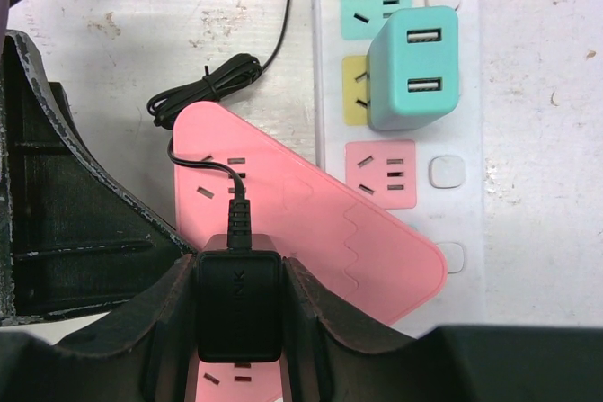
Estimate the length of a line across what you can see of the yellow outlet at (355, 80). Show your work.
Physical size ≈ 3.4 cm
Edges: (355, 56), (355, 125)
Size in the image = 125 − 56 = 69 px
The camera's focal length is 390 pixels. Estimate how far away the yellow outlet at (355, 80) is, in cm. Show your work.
Distance = focal length × physical size ÷ size in the image = 390 × 3.4 ÷ 69 = 19.2 cm
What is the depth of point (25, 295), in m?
0.135
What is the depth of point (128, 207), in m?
0.151
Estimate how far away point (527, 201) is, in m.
0.212
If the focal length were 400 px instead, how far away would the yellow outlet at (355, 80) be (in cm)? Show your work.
Distance = focal length × physical size ÷ size in the image = 400 × 3.4 ÷ 69 = 19.7 cm
